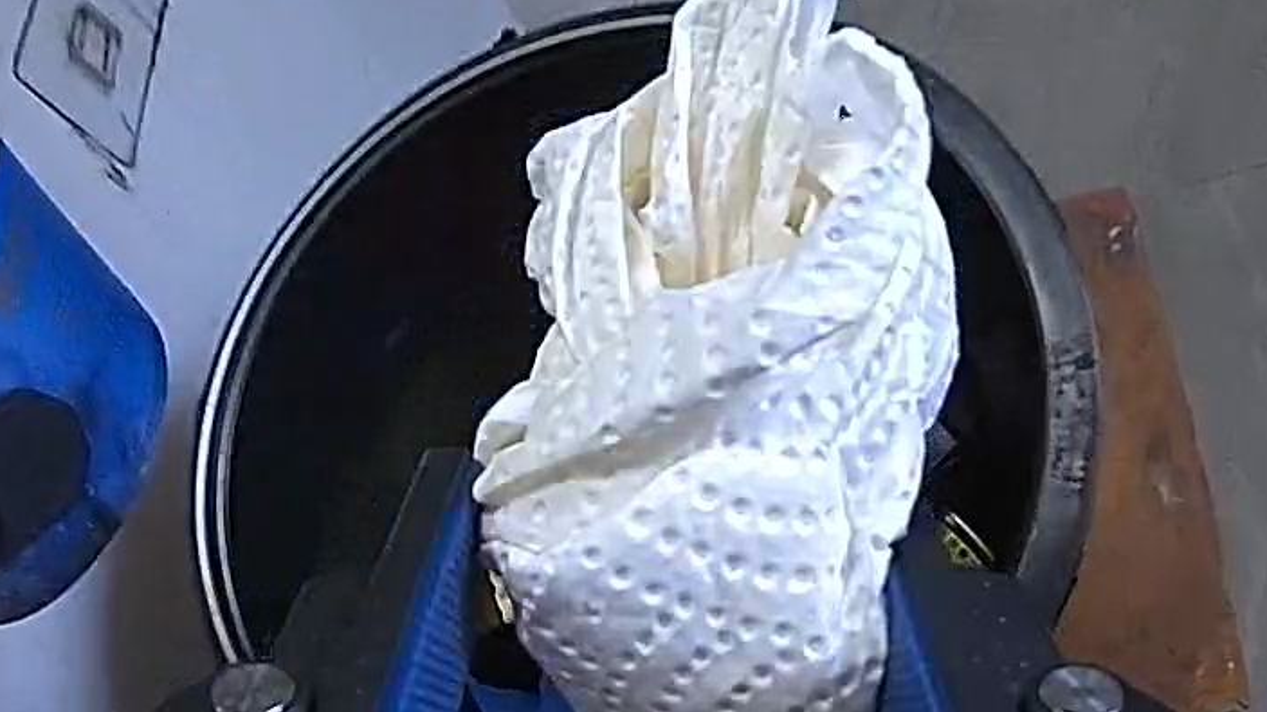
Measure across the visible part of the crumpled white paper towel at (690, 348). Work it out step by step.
Actual size: about 4.4 cm
Edge pixels: (548, 322), (948, 395)
Size in pixels = sqrt((948 - 548)^2 + (395 - 322)^2) = 407 px
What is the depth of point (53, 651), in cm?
30.4
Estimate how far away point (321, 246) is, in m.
0.323
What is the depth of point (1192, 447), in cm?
42.5
